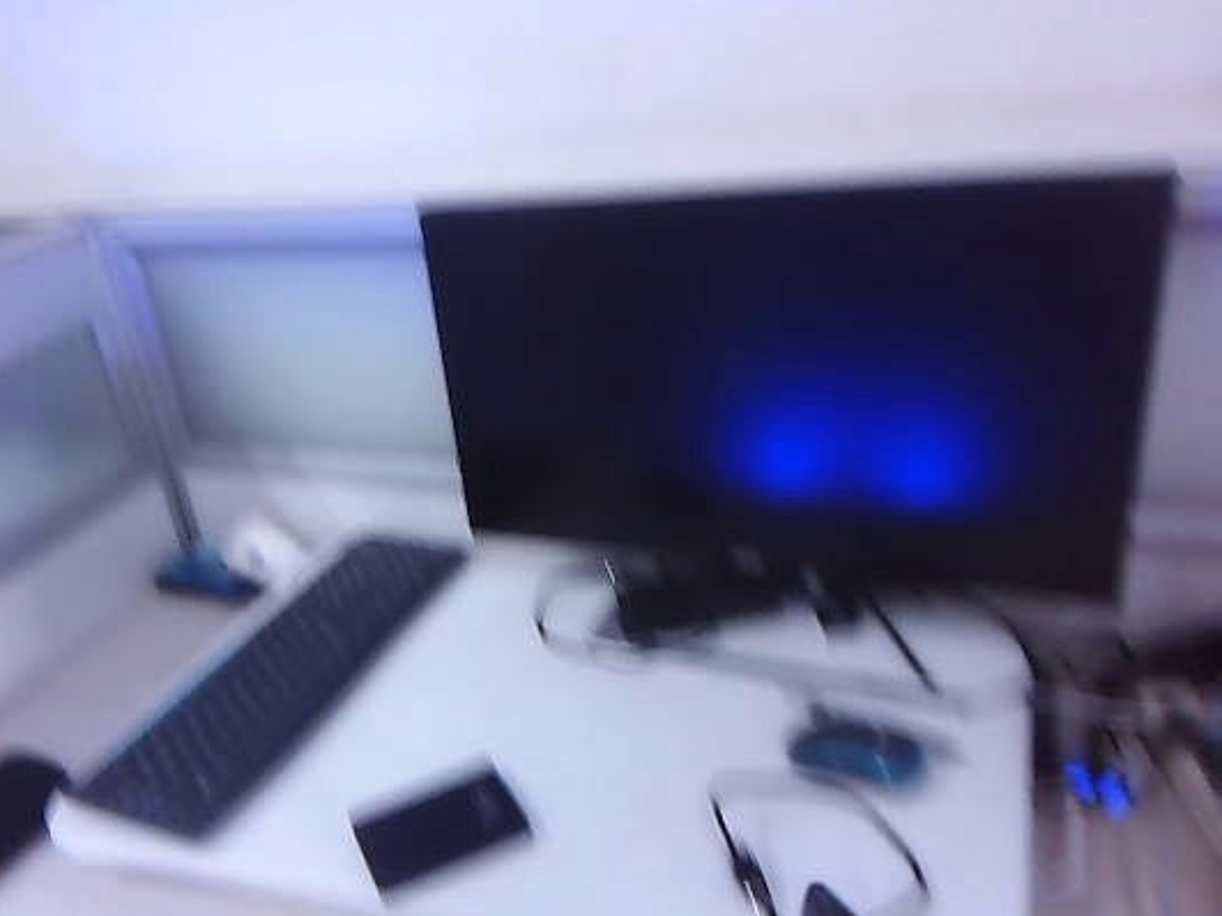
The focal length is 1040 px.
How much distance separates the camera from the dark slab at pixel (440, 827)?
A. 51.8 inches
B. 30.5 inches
B. 30.5 inches
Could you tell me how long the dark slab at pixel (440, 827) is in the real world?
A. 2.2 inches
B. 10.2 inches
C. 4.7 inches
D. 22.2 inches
C. 4.7 inches
